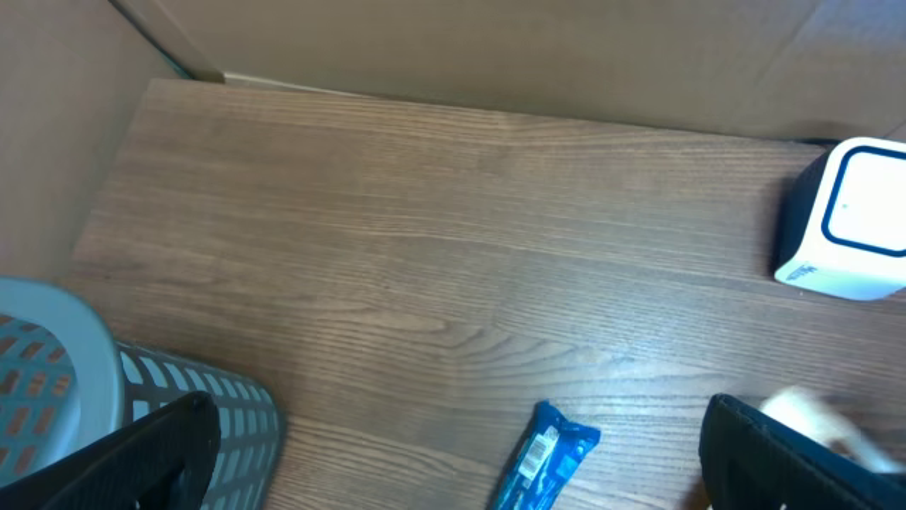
Question: How far am I from the white barcode scanner seen at (841,235), measured at the fingertips? No need to be exact. Don't use digits.
Answer: Eighteen inches.

